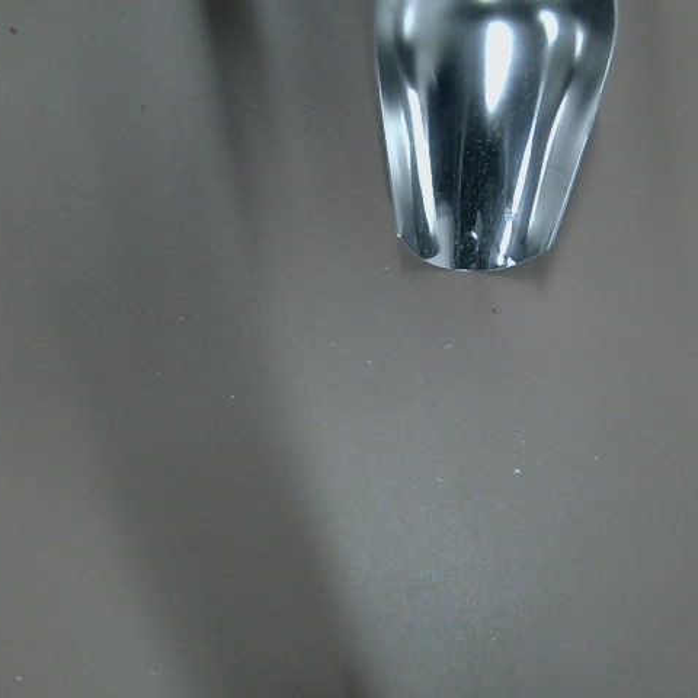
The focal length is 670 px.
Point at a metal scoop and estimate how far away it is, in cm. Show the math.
Location: (492, 131)
Edges: (383, 135), (591, 135)
Size in pixels = 591 - 383 = 208 px
Physical size ≈ 9.0 cm
Distance = focal length * physical size / size in pixels = 670 * 9.0 / 208 = 29.0 cm
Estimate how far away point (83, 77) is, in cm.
30.2
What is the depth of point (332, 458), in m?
0.326
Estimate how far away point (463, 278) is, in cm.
31.8
